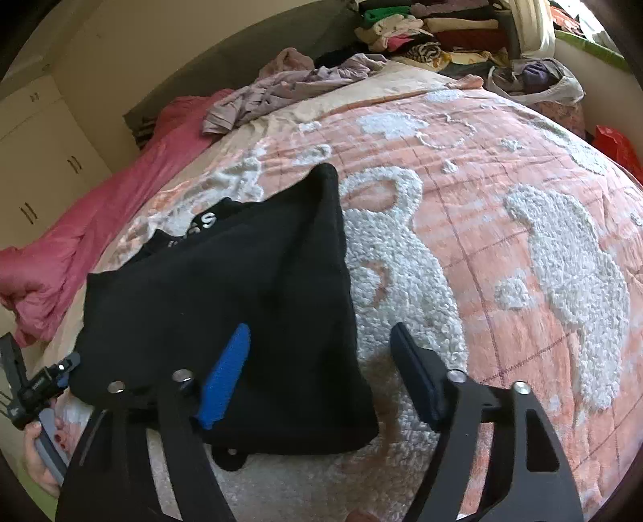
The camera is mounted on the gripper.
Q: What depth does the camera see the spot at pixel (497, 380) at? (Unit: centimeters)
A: ~8.3 centimeters
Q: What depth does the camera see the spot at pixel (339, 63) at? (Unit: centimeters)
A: ~117.8 centimeters
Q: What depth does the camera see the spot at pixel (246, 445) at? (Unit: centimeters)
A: ~9.7 centimeters
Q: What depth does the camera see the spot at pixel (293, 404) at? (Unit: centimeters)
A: ~10.3 centimeters
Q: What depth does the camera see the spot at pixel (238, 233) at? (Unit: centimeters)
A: ~20.3 centimeters
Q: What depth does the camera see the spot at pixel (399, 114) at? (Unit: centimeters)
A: ~32.9 centimeters
